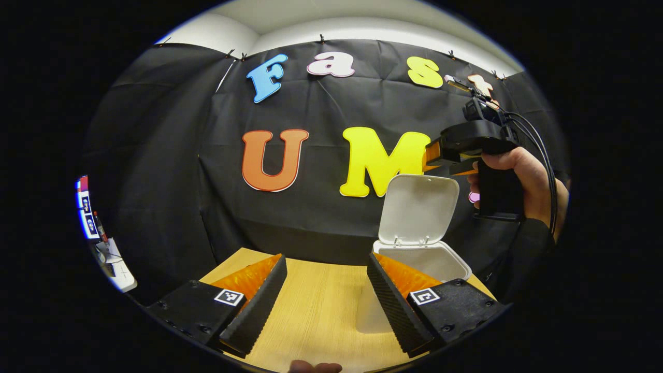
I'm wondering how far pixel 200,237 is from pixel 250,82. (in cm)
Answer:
89.3cm
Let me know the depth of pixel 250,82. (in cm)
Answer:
57.5cm
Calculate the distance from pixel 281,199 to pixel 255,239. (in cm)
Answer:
25.3cm
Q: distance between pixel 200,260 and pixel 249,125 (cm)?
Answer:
78.8cm
